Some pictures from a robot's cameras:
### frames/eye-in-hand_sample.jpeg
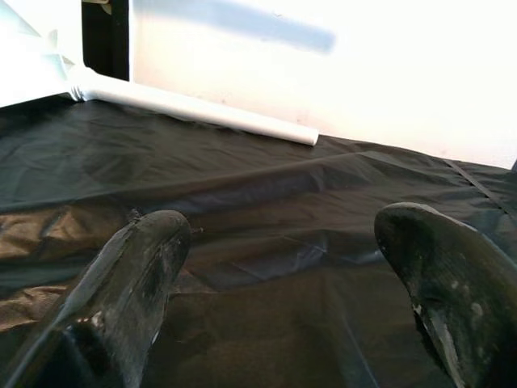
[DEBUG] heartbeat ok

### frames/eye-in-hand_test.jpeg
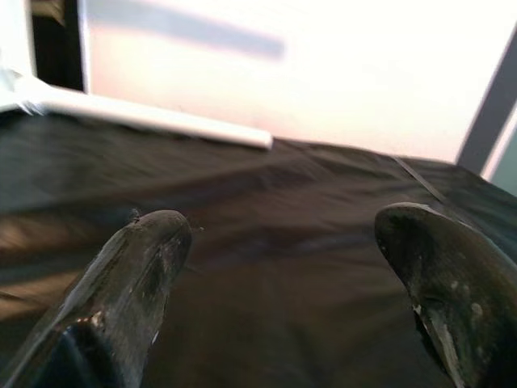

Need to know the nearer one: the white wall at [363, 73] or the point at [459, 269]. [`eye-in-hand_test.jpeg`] point at [459, 269]
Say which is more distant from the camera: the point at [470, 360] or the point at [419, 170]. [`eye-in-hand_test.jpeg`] point at [419, 170]
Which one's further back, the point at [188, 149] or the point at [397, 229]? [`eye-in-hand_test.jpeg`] point at [188, 149]
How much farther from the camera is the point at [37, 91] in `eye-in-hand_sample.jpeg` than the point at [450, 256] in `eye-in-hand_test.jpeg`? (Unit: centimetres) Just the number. 33.4
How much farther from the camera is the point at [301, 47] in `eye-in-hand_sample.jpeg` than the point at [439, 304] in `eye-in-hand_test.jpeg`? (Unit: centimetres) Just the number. 48.2
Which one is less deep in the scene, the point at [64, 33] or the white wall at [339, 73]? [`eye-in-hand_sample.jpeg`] point at [64, 33]
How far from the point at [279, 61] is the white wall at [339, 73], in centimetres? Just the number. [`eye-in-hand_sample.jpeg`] 10.5
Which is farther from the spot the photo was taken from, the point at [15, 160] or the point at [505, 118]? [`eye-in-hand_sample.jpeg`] point at [505, 118]
